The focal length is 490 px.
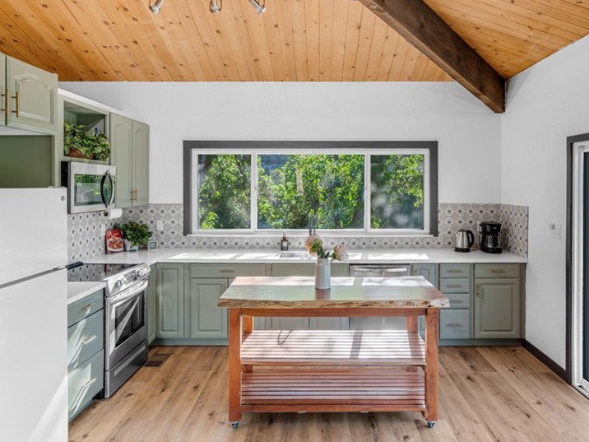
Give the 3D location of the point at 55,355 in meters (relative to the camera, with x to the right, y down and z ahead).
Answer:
(-1.30, 0.74, 2.78)

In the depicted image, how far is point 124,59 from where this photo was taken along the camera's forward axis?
195 inches

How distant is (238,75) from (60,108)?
2.04 meters

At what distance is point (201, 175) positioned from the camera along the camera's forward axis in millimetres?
5520

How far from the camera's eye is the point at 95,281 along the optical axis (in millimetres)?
3612

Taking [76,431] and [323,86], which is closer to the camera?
[76,431]

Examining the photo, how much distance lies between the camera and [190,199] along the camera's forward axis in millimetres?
5443

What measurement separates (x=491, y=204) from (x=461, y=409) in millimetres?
2600

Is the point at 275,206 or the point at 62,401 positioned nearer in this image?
the point at 62,401

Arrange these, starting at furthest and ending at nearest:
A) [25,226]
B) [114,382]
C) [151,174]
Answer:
[151,174]
[114,382]
[25,226]

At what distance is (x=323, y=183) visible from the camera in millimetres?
5447

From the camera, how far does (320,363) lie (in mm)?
3084

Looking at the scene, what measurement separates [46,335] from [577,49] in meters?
3.95

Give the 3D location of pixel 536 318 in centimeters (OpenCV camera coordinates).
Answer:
(219, 89, 431)

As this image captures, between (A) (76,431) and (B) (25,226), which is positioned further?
(A) (76,431)

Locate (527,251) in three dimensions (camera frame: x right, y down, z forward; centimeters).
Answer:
(220, 29, 451)

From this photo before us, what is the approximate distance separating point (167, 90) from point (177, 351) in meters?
2.69

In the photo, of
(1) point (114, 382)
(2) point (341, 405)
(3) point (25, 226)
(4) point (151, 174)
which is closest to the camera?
(3) point (25, 226)

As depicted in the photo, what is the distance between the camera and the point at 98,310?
3533 mm

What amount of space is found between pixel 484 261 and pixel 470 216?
86 cm

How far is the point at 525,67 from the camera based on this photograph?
437cm

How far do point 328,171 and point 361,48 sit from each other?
1373 millimetres

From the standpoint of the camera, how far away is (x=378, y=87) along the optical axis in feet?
17.2
